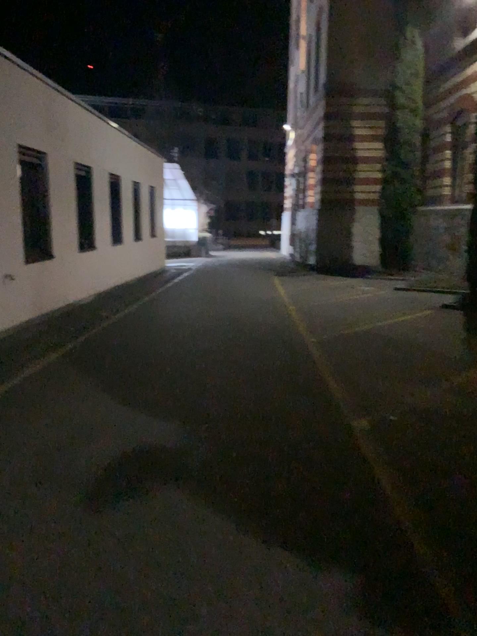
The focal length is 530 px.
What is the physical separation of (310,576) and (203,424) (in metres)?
2.04

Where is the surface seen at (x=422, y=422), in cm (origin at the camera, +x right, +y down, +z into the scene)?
(149, 90, 428)

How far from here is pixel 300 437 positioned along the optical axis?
4.00 m

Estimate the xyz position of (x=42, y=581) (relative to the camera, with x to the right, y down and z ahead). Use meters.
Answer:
(-0.86, 1.19, 2.33)

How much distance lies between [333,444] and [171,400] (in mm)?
1687

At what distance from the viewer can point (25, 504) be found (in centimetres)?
304

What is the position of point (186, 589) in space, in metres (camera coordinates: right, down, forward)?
(-0.22, 1.19, 2.27)

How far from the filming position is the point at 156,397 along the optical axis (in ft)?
16.3

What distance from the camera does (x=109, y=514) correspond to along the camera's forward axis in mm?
2893

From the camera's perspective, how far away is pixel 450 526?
9.02ft

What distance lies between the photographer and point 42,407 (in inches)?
189

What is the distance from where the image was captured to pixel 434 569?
241cm

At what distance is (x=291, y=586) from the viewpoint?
7.50ft

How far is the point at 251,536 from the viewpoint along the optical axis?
8.77ft

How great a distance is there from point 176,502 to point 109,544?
1.65ft

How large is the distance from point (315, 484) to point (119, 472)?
4.11 feet
